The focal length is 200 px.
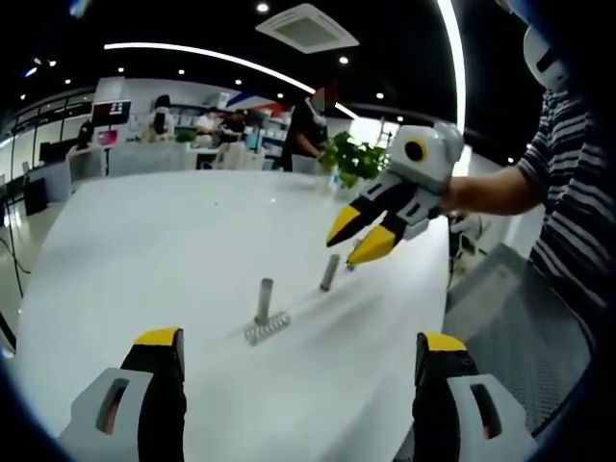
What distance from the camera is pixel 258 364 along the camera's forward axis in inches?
6.35

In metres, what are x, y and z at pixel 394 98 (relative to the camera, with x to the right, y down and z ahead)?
(1.905, -2.996, 3.296)

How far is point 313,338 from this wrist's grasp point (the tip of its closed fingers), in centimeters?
10.3

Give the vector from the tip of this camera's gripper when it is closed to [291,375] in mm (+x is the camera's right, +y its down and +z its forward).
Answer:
(-16, 68, 42)

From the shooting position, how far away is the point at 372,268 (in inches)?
15.07

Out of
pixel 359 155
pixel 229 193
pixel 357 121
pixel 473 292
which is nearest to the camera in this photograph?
pixel 473 292

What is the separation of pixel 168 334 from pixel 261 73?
5556mm

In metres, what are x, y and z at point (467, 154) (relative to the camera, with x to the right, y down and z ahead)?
(3.551, -1.845, 3.119)

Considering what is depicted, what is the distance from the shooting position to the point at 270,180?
3.403ft

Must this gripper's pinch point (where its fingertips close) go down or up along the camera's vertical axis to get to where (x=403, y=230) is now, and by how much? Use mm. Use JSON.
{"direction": "up", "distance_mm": 66}

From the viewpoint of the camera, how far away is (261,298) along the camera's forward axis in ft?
0.629

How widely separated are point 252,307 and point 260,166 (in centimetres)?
326.9

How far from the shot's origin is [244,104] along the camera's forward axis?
4086 mm

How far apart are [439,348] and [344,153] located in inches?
36.45

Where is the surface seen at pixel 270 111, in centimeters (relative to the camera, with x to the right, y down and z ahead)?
(-87.8, -328.3, 446.2)

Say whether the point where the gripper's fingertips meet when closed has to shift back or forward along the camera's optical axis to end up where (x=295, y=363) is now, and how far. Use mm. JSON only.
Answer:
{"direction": "forward", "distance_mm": 56}

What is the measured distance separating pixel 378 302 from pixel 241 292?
0.200 m

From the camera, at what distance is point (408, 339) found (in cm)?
22.1

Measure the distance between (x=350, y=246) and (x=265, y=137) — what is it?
166.00 inches

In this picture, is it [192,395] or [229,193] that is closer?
[192,395]

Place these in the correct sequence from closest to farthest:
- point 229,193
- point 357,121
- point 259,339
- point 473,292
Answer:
point 259,339
point 473,292
point 229,193
point 357,121

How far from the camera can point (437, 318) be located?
0.267 meters

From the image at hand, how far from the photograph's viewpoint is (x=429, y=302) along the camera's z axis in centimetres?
30.5

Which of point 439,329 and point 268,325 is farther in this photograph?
point 439,329

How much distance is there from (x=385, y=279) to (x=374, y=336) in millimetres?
152

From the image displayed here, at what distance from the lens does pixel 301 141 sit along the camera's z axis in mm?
1459

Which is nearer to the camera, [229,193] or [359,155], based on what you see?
[229,193]
